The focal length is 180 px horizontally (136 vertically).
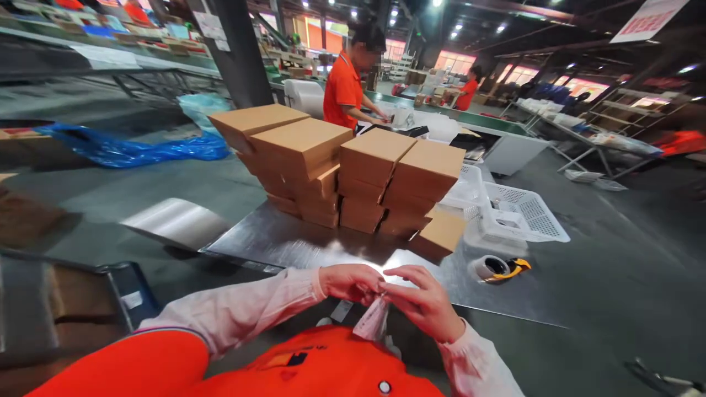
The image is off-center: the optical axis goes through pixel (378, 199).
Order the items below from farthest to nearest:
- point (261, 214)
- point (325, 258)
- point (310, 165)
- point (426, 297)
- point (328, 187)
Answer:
point (261, 214) > point (325, 258) > point (328, 187) > point (310, 165) > point (426, 297)

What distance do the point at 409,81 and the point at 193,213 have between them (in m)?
7.602

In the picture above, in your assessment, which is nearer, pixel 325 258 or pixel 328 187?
pixel 328 187

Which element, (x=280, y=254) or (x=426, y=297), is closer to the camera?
(x=426, y=297)

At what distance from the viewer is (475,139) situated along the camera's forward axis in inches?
41.94

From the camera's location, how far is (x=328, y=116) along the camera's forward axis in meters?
1.243

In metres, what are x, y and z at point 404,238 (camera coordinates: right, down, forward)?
(0.103, 0.206, 0.706)

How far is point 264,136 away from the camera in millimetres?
378

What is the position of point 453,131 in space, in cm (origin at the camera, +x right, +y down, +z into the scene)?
(68.6, -83.3, 161.2)

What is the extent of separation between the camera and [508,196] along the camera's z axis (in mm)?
953

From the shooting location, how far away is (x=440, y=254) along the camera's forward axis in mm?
613

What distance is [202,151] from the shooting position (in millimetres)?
1995

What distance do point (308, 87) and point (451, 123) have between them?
140.1 centimetres

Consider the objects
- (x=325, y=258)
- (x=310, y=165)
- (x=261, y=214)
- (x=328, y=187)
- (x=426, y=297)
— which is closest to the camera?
(x=426, y=297)

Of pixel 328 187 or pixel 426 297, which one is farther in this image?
pixel 328 187

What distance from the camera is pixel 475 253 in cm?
71.0

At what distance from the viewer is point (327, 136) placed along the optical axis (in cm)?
41.3

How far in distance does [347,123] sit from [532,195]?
137.1 cm

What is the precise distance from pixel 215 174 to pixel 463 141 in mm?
2357

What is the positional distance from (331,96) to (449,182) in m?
1.227

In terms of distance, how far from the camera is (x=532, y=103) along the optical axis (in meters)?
4.311

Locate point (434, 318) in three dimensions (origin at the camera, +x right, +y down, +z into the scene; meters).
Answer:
(0.071, 0.202, 0.225)

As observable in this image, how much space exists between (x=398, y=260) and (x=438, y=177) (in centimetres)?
45.2
